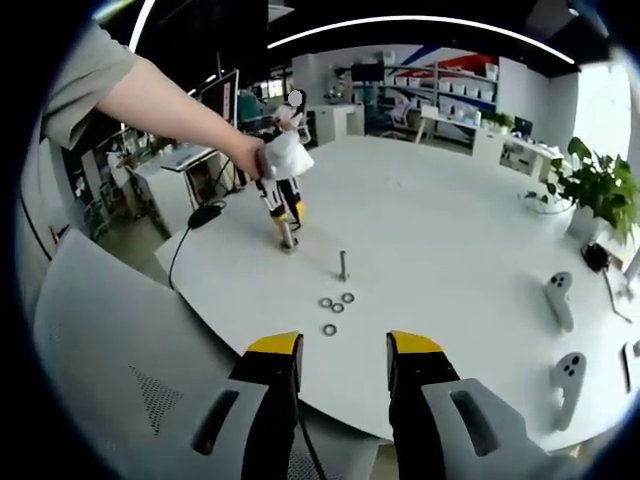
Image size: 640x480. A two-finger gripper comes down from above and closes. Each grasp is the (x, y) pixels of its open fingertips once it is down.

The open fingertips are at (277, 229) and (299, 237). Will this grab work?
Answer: Yes

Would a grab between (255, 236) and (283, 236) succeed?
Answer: No

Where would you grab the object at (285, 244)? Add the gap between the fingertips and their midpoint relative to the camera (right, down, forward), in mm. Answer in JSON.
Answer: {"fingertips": [[273, 233], [302, 234]], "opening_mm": 58, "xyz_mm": [-89, -13, 388]}

